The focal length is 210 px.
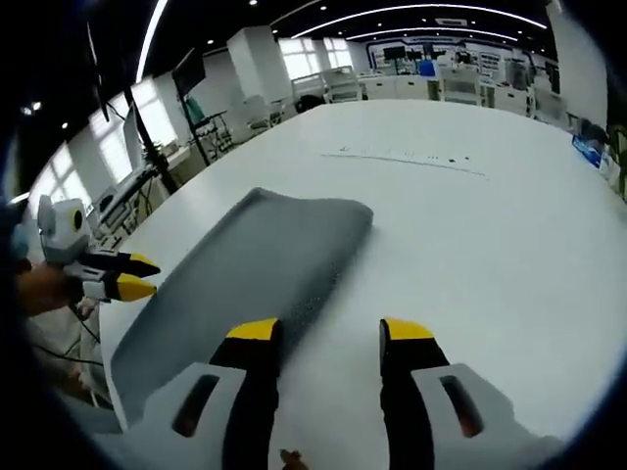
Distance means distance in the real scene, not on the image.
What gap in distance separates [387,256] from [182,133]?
4941 mm

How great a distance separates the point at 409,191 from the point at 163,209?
0.617m

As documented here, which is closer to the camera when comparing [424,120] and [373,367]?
[373,367]

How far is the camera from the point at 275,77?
11.369 ft

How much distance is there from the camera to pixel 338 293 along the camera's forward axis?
0.161 meters

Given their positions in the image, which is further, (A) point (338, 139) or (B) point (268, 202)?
(A) point (338, 139)

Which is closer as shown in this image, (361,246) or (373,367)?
(373,367)

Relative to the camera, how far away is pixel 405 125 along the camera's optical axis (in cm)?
42.7

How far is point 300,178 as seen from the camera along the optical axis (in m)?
0.330

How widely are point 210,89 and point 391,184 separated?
515.4cm

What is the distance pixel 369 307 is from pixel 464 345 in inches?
3.10

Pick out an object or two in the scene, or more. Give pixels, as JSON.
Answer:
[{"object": "towel", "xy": [245, 284]}]

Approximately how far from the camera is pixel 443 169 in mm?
254

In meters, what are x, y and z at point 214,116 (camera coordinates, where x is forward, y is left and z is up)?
(1.408, 0.946, 0.969)

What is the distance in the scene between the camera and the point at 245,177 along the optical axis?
41.1 cm

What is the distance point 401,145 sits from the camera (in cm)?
34.4

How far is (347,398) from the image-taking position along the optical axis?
0.098m

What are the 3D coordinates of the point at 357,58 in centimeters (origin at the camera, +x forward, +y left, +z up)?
(518.4, -111.7, 576.4)
